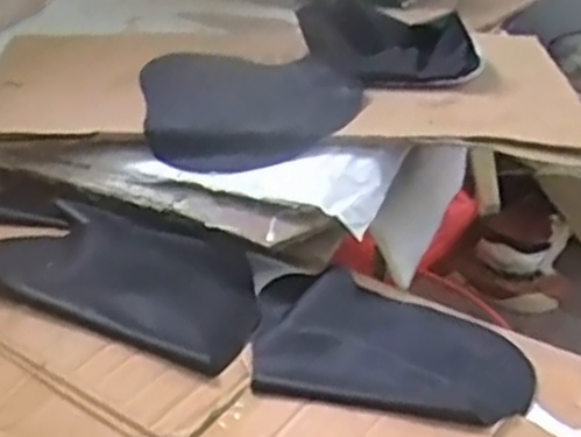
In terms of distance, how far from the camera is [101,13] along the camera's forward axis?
1.593 meters

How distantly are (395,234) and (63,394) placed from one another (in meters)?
0.611

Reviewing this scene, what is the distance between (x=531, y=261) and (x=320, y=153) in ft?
3.193

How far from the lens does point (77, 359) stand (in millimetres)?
856

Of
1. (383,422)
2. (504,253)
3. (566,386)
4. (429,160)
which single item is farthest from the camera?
(504,253)

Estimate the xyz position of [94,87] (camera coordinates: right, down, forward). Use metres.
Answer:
(-0.280, -0.187, 1.203)

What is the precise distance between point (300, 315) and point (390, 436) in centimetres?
21.0

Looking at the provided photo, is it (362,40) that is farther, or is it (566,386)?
(362,40)

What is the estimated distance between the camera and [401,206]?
4.076 feet

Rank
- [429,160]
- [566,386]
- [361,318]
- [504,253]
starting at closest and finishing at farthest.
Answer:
[566,386] < [361,318] < [429,160] < [504,253]

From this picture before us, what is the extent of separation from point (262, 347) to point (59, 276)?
26.0cm

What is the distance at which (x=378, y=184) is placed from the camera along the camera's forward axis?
1.112 m

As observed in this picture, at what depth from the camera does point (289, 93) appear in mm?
1225

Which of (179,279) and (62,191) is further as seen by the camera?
(62,191)

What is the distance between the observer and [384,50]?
1244 mm

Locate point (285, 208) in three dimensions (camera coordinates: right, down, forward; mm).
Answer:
(-6, -13, 1038)

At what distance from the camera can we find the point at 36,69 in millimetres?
1214

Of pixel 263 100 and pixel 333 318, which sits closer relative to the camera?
pixel 333 318

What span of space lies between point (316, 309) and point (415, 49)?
1.491 feet

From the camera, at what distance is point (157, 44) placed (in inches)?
50.06

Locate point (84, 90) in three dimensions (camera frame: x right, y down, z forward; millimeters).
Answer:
(-295, -183, 1201)

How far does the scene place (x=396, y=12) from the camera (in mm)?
1436

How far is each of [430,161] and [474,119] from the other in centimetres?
17.7
